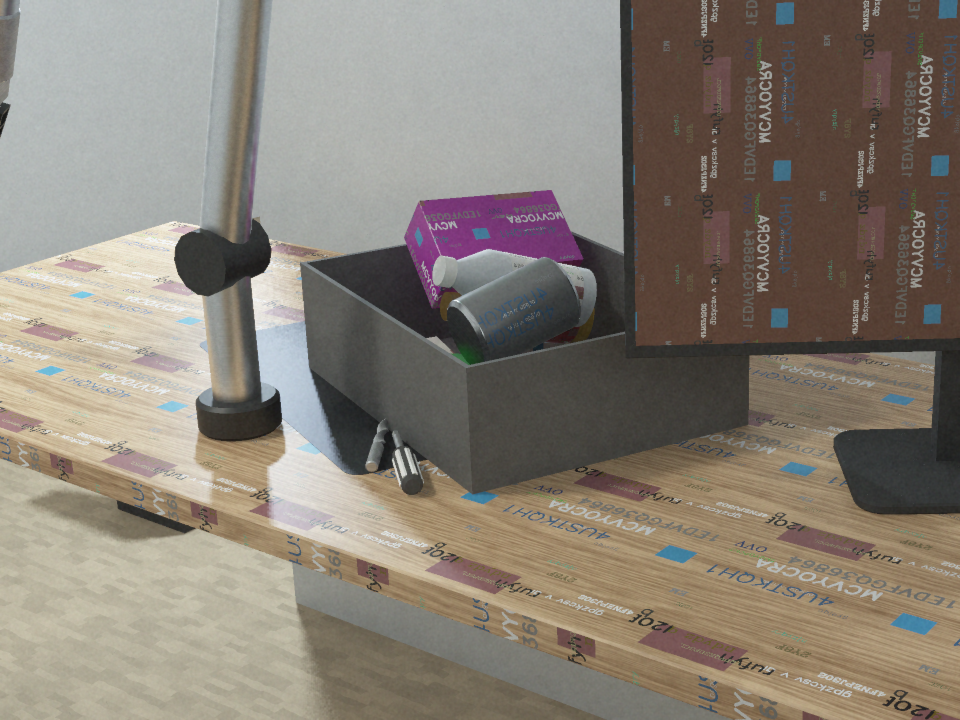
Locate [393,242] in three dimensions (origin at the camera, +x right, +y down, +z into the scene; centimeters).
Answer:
(-12.9, -17.5, 240.8)

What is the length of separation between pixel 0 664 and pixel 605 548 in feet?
5.346

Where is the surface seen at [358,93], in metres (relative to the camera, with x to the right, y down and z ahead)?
(-0.178, -0.389, 2.365)

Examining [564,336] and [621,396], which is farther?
[564,336]

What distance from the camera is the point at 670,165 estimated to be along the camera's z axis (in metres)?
1.357

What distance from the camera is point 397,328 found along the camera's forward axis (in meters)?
1.528

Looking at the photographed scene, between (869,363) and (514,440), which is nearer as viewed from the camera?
(514,440)

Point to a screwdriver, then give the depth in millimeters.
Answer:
(406, 467), 1457 millimeters

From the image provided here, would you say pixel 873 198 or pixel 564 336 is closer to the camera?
pixel 873 198

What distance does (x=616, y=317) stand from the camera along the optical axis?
68.81 inches

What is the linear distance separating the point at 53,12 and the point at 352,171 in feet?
8.856

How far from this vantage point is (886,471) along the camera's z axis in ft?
4.683

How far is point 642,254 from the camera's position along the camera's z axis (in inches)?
54.51

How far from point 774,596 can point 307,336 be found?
70.0 centimetres

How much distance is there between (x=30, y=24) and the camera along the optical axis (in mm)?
4749

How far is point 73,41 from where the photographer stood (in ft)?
15.886

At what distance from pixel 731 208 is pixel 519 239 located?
1.287 feet

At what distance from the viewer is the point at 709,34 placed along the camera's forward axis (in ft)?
4.326
